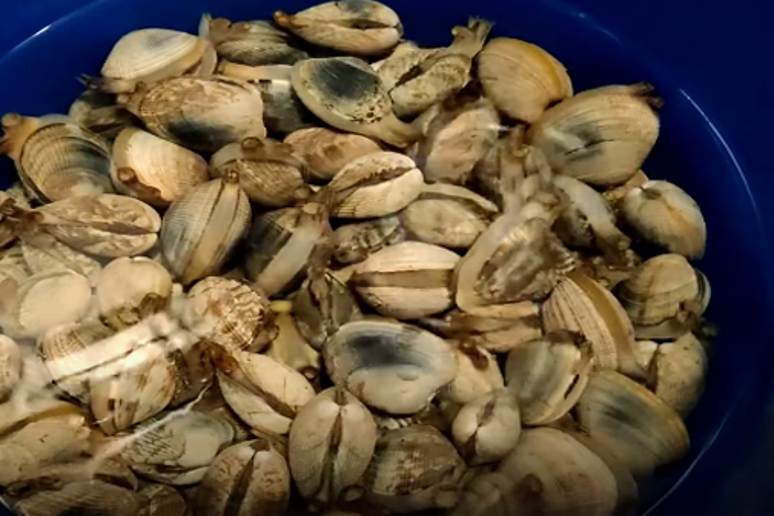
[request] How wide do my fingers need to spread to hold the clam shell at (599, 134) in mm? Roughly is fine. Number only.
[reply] 38
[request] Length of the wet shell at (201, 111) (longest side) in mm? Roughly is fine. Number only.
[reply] 41
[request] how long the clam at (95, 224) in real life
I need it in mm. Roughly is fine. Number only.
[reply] 46
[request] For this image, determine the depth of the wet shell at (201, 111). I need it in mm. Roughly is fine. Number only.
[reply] 490
